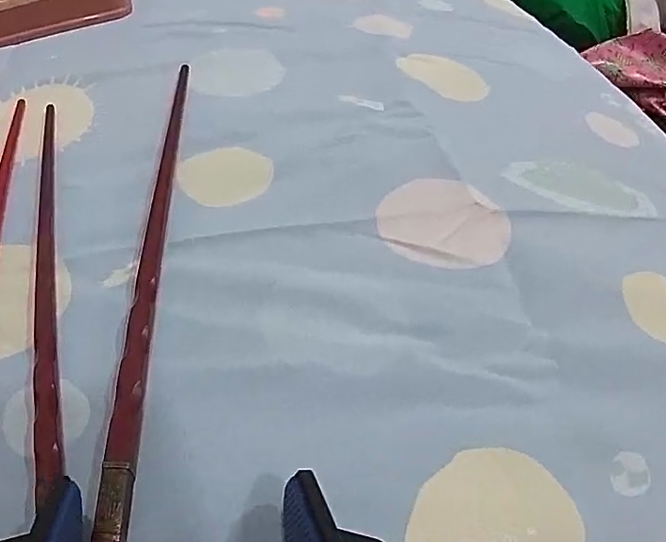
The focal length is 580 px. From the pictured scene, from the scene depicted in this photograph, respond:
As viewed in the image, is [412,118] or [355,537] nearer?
[355,537]

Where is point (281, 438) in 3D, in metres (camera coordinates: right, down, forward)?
(-0.012, 0.041, 0.140)

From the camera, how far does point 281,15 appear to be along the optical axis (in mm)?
325

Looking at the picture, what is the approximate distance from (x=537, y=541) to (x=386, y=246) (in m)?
0.101

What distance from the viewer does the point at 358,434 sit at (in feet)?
0.467

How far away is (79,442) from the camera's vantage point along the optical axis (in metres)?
0.132

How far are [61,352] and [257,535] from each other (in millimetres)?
77

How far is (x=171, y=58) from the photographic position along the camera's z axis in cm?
27.8

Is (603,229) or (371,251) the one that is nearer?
(371,251)

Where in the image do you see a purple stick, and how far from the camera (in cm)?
(47, 318), 15.5 cm

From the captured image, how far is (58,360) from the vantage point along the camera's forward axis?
0.486ft

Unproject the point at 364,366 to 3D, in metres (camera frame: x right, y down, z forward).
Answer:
(0.009, 0.025, 0.157)

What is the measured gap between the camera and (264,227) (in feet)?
0.627

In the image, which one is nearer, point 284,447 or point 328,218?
point 284,447

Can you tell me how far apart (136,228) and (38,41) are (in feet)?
0.660

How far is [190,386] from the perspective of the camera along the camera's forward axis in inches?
5.79

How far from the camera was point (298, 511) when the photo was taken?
104 millimetres

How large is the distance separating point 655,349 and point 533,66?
0.197 m
